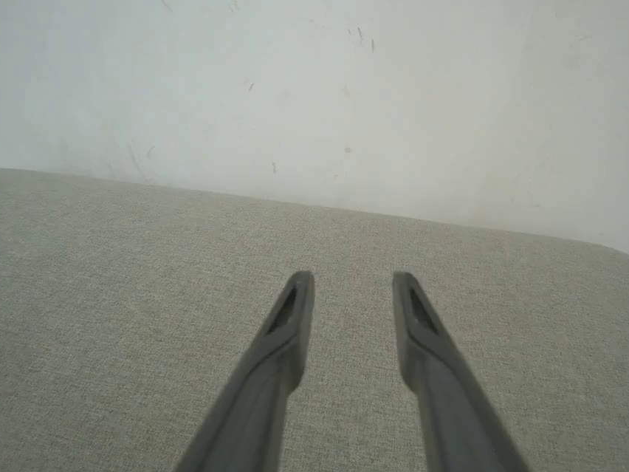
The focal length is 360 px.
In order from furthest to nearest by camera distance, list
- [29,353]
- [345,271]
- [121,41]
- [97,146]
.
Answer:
[97,146], [121,41], [345,271], [29,353]

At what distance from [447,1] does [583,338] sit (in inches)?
16.38

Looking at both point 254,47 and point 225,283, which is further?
point 254,47

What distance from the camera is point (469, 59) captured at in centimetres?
46.4

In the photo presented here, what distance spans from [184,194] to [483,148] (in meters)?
0.435

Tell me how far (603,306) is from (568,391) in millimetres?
139

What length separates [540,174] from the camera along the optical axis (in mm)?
522

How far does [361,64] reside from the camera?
50.5 cm

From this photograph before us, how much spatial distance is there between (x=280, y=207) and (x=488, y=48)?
1.124ft

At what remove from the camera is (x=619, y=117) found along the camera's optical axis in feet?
1.480

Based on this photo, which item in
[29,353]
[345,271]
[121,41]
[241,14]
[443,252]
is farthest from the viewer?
[121,41]

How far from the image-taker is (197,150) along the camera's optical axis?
0.649m

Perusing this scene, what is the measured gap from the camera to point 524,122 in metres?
0.489

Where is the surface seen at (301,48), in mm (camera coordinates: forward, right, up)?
(513, -18, 263)

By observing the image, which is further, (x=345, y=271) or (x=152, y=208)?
(x=152, y=208)

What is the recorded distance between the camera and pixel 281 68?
536mm

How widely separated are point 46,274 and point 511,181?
23.24 inches

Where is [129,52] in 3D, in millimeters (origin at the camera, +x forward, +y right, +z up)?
(581, -282, 280)

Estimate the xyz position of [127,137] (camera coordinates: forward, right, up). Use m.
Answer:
(0.669, -0.325, 0.173)

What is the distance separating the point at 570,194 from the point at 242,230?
0.492 m

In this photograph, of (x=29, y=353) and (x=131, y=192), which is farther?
(x=131, y=192)

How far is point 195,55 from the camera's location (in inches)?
21.91

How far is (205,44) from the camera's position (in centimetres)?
54.5
